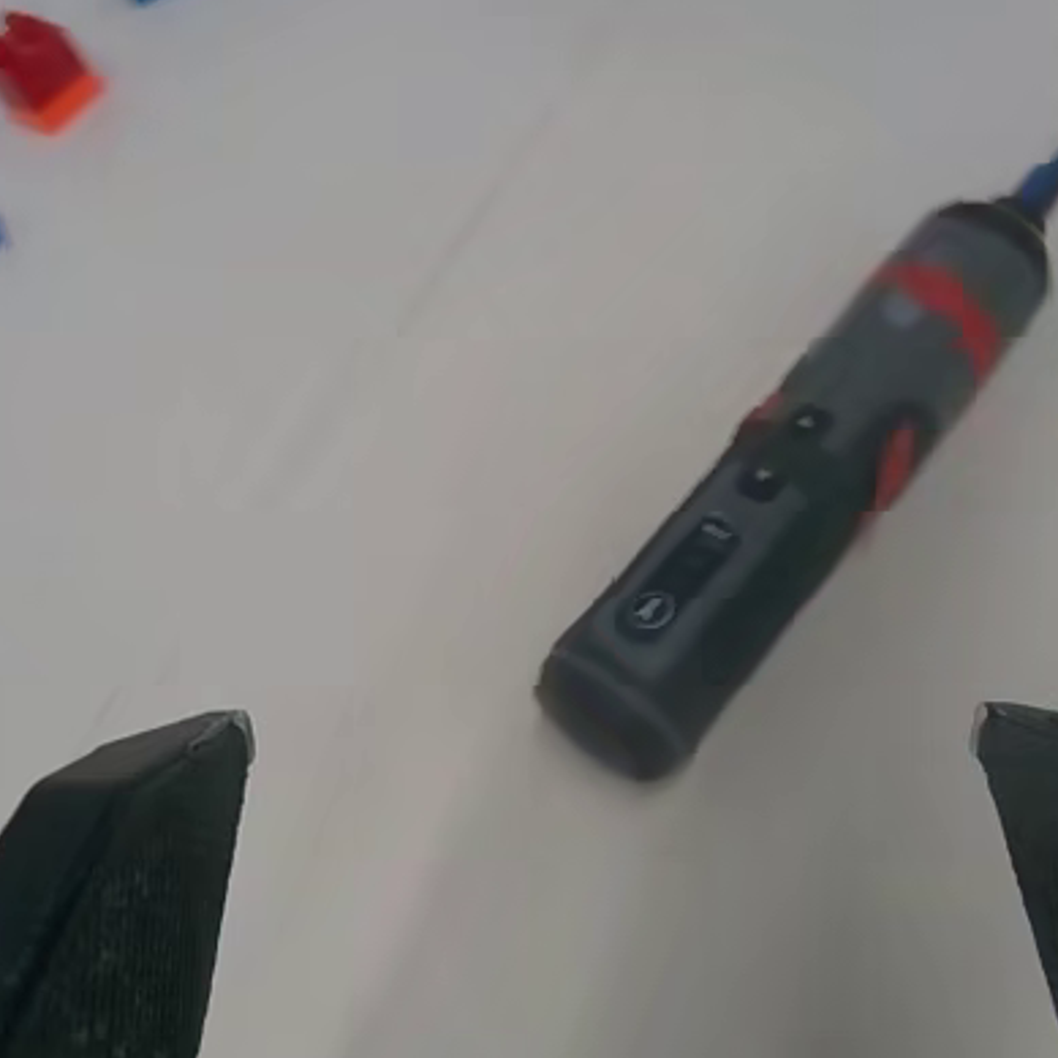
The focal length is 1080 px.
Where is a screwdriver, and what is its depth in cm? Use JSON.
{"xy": [656, 656], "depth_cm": 20.3}
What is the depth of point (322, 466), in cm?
30.4
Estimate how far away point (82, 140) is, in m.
0.437
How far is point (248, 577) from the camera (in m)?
0.291
